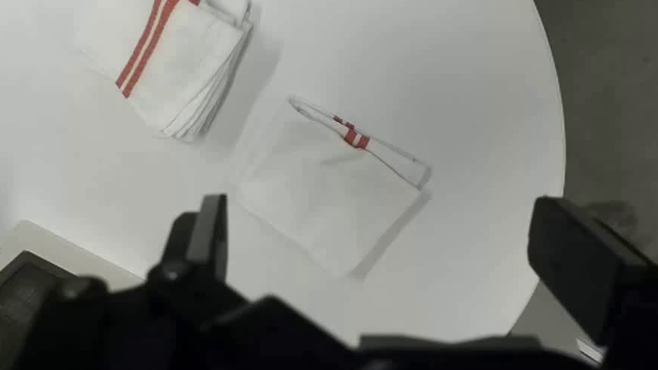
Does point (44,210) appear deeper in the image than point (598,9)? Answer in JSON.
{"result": false}

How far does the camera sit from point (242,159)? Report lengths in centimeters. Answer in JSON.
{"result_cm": 63.0}

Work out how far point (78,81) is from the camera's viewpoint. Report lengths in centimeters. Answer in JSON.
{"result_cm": 62.3}

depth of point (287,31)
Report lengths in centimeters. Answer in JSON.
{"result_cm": 55.3}

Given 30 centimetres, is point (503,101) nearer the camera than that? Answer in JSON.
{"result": false}

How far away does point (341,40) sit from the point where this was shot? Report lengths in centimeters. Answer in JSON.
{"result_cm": 54.9}

